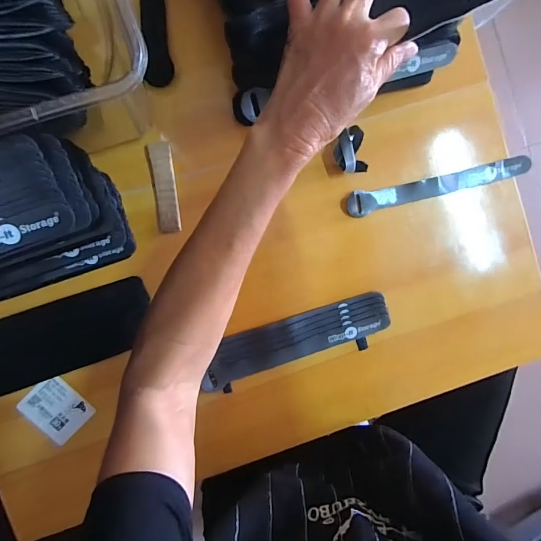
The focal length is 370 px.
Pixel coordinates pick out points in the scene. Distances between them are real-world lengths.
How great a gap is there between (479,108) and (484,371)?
0.890ft

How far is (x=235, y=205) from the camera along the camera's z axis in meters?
0.27

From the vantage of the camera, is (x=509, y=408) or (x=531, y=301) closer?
(x=531, y=301)

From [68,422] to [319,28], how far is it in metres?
0.41

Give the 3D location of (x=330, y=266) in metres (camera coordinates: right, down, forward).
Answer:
(0.063, -0.005, 0.390)

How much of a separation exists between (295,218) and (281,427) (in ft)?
0.71

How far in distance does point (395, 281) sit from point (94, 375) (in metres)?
0.32

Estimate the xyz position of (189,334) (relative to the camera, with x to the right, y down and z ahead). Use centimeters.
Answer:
(-6.0, 4.8, 27.3)

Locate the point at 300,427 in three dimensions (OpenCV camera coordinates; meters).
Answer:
(0.031, 0.164, 0.385)

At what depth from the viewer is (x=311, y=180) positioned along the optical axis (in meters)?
0.37

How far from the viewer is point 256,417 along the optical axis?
381 mm

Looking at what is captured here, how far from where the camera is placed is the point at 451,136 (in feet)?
1.24

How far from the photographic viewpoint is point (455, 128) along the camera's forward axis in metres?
0.38

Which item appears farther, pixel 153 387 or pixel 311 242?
pixel 311 242

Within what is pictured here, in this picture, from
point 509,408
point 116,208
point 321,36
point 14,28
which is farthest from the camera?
point 509,408

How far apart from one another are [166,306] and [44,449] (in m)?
0.23

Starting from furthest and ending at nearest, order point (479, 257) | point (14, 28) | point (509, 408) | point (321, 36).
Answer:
1. point (509, 408)
2. point (479, 257)
3. point (321, 36)
4. point (14, 28)

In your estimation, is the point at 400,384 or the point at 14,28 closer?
the point at 14,28

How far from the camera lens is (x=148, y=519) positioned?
0.21 meters

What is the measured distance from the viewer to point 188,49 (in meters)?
0.36

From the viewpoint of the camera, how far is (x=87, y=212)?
256 mm

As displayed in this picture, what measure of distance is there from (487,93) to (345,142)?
0.521 ft

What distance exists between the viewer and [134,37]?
8.59 inches
